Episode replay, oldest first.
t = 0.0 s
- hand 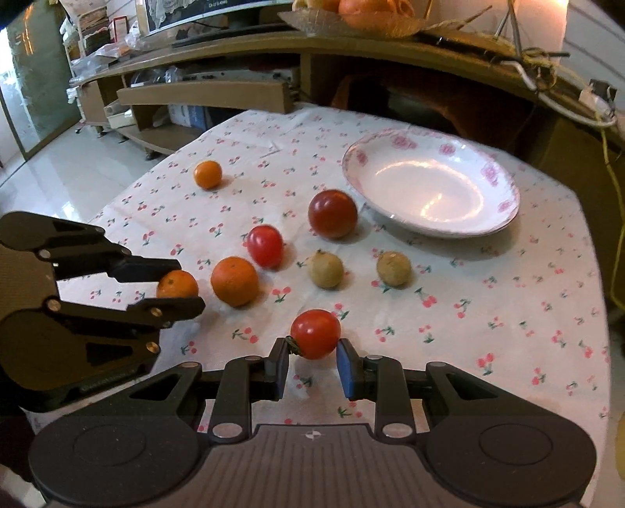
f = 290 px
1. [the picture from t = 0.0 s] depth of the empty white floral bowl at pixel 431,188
27.3 centimeters
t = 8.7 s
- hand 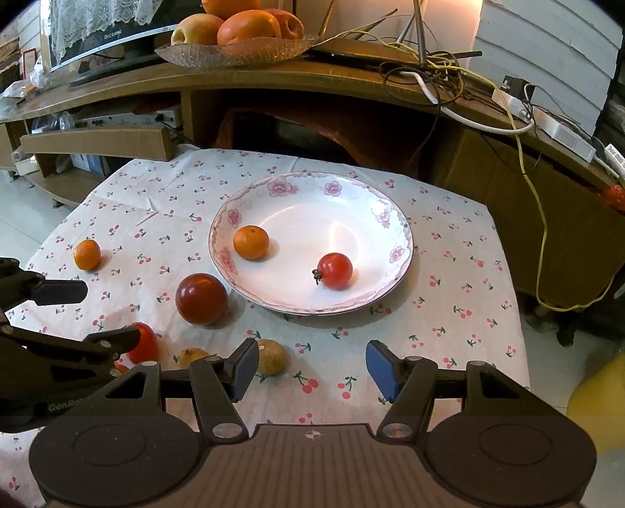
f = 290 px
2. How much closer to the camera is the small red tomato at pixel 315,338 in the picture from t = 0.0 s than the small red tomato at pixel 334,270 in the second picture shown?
8.8 centimeters
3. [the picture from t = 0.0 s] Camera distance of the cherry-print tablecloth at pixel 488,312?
18.9 centimeters
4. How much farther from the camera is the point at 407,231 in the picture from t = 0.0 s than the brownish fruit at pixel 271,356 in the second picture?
5.9 centimeters
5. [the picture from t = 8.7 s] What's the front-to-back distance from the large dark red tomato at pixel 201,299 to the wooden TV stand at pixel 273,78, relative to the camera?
9.8 centimeters
